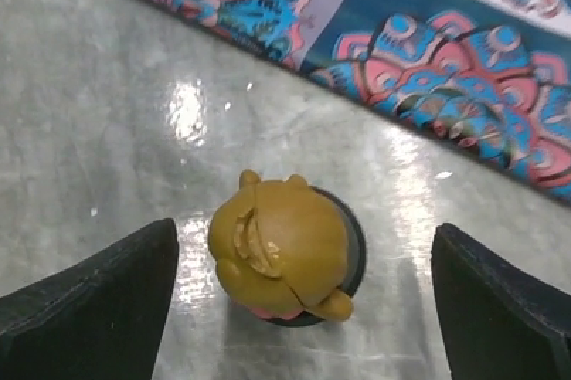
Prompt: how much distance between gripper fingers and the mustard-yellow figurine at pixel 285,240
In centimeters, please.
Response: Approx. 1.6cm

